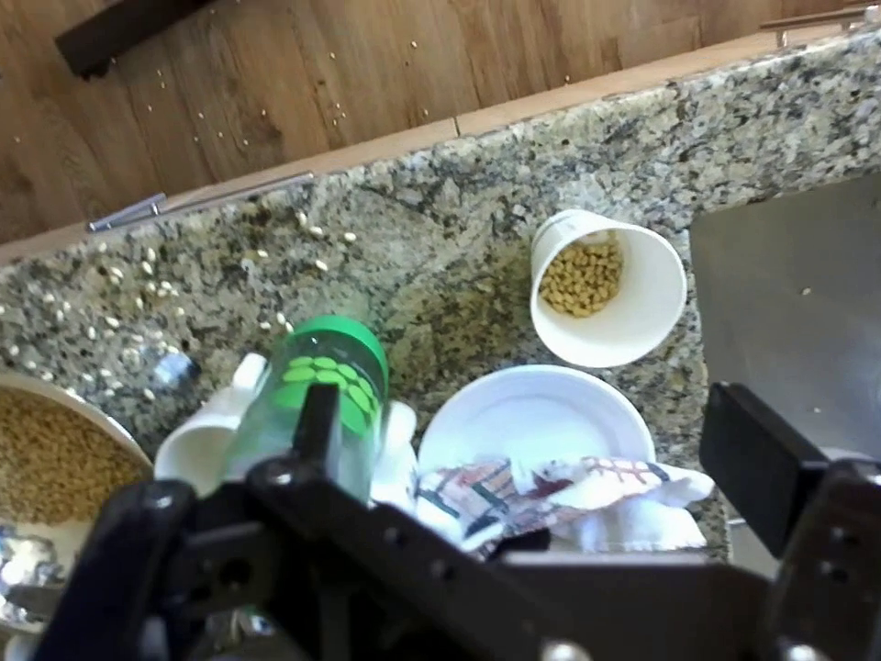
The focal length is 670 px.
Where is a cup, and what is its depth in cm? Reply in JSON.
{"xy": [602, 341], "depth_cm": 47.4}
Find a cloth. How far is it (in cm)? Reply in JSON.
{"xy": [606, 501], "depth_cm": 50.8}
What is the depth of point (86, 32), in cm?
125.0
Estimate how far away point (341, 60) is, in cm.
127.6
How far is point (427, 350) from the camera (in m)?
0.518
